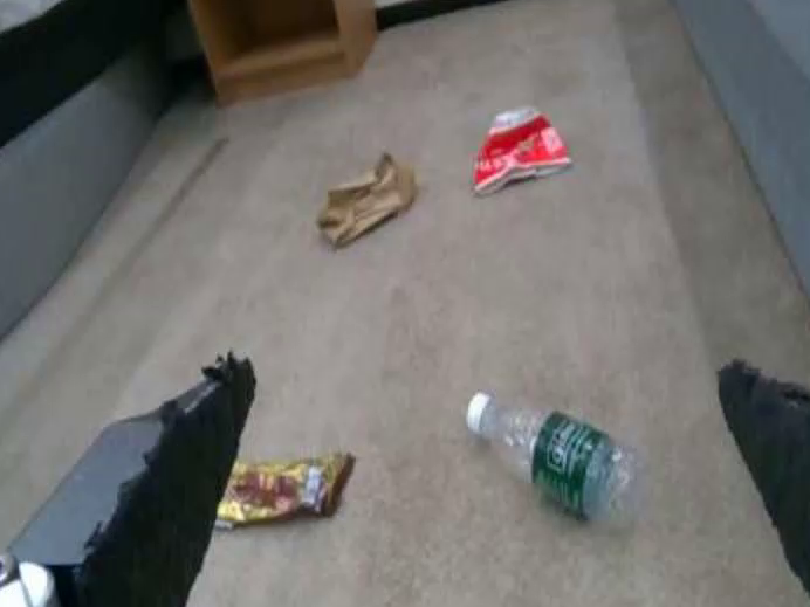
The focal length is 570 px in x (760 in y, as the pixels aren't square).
Q: Tell me the actual length of the bottle. (Unit: cm) No need to be exact.
A: 18 centimetres
Q: The red-and-white packet or the tan scrap bigger?
A: The tan scrap
Q: Depth-wise, which is further back, the yellow-brown wrapper or the bottle?
A: The yellow-brown wrapper
